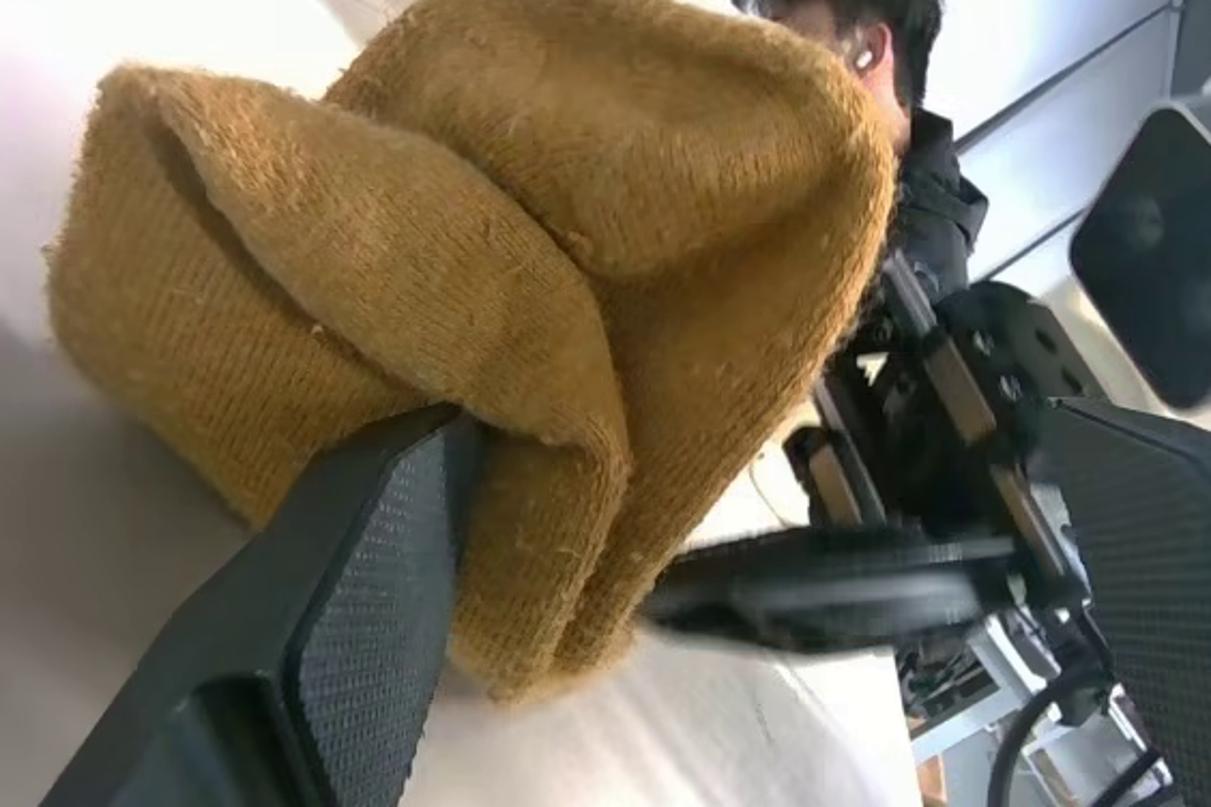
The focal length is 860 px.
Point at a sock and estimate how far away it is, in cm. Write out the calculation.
Pixel: (537, 209)
Edges: (242, 78), (762, 443)
Span in the image = sqrt((762 - 242)^2 + (443 - 78)^2) = 635 px
True span: about 6.5 cm
Depth = focal length * true span / span in the image = 860 * 6.5 / 635 = 8.8 cm
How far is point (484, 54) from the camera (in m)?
0.104
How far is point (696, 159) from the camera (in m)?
0.090
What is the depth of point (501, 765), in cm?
13.6
